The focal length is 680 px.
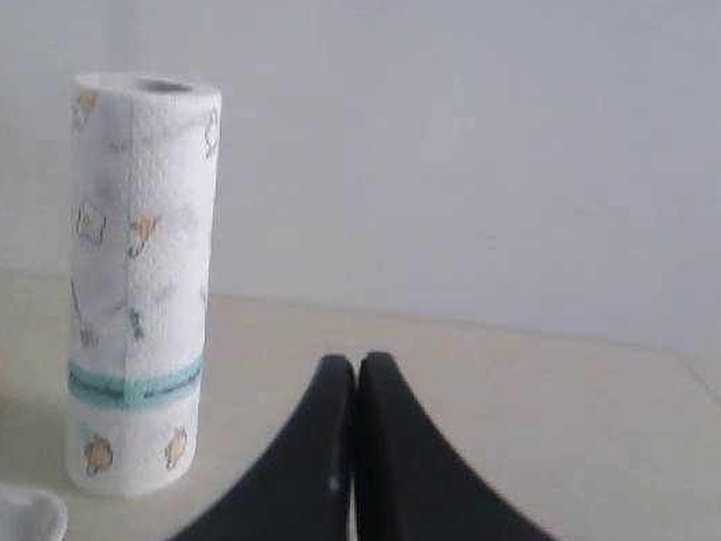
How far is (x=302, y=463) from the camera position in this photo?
0.083m

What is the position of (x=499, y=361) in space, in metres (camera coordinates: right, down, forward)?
(0.132, 0.086, 0.652)

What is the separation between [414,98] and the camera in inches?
24.40

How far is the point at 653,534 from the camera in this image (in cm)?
46.6

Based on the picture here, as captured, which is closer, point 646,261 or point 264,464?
point 264,464

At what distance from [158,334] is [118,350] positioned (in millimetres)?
24

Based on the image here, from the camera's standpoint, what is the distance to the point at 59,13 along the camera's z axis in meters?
0.599

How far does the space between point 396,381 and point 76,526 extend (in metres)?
0.374

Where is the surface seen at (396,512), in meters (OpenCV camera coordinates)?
(0.004, 0.025, 0.073)

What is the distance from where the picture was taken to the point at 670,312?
69.8 cm

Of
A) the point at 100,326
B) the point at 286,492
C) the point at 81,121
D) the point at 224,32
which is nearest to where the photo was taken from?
the point at 286,492

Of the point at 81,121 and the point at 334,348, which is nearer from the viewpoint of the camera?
the point at 81,121

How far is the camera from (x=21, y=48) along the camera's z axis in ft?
2.006

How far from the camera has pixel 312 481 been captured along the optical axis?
7.9 centimetres

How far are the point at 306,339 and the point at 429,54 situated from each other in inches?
11.33

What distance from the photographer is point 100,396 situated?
1.341ft

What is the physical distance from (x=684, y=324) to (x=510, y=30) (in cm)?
35.2

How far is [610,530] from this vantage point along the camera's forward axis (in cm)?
46.4

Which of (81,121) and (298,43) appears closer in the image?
(81,121)

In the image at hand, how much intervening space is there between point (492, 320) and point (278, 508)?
0.650 metres

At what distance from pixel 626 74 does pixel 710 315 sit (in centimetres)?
26.6

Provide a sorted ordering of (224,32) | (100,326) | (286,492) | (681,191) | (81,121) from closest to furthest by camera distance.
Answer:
(286,492)
(81,121)
(100,326)
(224,32)
(681,191)

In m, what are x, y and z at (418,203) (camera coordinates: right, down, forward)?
(0.057, -0.065, 0.659)
